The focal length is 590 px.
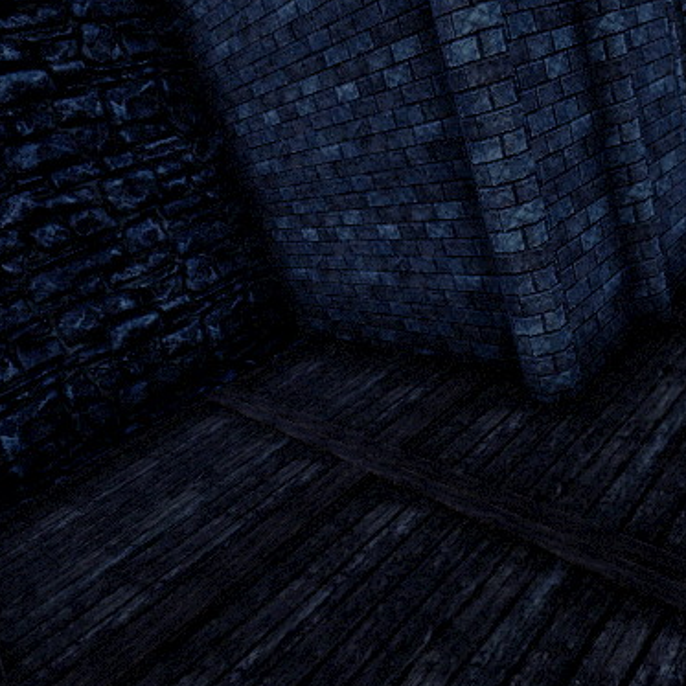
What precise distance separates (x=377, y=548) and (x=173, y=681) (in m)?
1.43

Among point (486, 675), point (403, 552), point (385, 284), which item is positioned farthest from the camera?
point (385, 284)

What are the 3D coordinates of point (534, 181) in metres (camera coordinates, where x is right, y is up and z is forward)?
(1.51, 1.29, 4.43)

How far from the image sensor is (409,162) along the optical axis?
18.0ft

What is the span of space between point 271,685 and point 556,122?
4.35m

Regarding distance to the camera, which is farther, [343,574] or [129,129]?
[129,129]

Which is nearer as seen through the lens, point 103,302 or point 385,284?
point 385,284

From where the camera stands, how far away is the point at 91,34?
6821mm

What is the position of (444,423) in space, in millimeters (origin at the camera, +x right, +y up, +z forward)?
(922, -686, 5374)

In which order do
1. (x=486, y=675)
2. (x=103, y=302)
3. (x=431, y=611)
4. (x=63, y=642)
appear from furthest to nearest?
(x=103, y=302) > (x=63, y=642) > (x=431, y=611) > (x=486, y=675)

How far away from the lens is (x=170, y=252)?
7.50 m

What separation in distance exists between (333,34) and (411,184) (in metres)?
1.65

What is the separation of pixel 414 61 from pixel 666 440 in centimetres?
362

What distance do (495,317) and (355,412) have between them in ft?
5.54

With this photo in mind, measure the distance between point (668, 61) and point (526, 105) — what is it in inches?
101

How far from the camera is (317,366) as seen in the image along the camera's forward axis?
7.40 m

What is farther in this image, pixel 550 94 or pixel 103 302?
pixel 103 302

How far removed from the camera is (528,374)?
5117 millimetres

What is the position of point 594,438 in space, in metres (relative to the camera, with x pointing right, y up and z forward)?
(1.92, -0.69, 4.51)

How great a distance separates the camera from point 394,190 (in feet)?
19.1

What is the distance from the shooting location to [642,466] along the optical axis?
409 centimetres

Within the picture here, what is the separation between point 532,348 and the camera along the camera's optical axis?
493cm

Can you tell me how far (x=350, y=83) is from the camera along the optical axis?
556 centimetres
